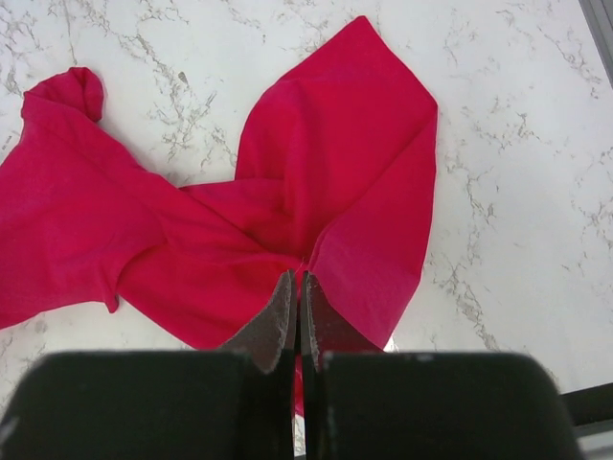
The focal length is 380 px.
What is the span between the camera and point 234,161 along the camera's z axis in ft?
1.212

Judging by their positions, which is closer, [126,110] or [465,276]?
[465,276]

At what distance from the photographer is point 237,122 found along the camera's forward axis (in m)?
0.374

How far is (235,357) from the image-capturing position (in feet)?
0.116

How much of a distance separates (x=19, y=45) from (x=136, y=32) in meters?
0.130

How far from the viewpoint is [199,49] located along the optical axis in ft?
1.270

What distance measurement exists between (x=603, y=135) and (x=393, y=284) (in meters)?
0.248

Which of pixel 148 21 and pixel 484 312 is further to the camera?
pixel 148 21

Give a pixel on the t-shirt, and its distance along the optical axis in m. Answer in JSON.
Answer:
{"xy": [336, 172], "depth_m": 0.359}

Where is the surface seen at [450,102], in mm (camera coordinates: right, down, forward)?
(142, -125, 362)

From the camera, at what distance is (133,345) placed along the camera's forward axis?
35.4 cm

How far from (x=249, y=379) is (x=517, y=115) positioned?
0.400 metres

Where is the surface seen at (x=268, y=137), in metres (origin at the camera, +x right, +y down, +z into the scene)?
(-0.035, -0.090, 0.363)

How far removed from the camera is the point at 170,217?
1.108ft

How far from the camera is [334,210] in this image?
0.350 meters

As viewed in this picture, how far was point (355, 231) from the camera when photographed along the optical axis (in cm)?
32.9

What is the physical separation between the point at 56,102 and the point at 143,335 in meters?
0.242
